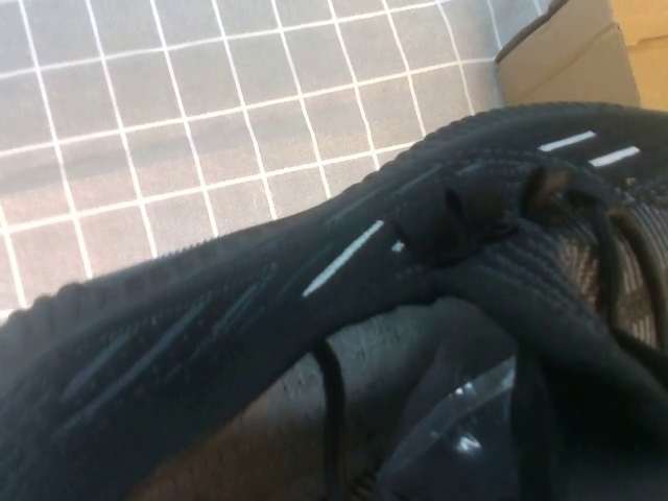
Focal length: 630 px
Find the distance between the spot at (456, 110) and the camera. about 443 mm
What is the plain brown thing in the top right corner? Part of a cardboard box
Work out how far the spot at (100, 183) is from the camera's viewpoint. about 389 mm
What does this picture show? A close, slightly blurry view of a dark, ribbed item with short white marks, lying over a grey cloth with a white grid, with part of a cardboard box in the corner.
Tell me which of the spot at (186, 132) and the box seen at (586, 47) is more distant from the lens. the spot at (186, 132)
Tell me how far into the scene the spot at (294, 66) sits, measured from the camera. about 424 mm
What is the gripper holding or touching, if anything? Can't tell; no gripper is clearly visible
